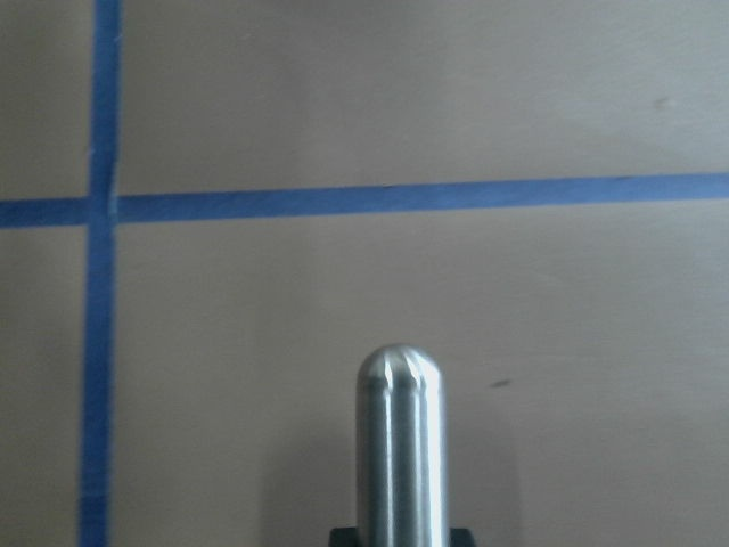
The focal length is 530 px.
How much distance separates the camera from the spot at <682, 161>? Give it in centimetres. 19.7
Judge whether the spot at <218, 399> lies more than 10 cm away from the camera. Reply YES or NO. YES
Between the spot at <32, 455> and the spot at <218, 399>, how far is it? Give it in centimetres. 6.1
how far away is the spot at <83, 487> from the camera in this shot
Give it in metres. 0.169
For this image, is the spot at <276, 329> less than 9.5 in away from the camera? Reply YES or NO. YES
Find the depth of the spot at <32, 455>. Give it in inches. 6.7
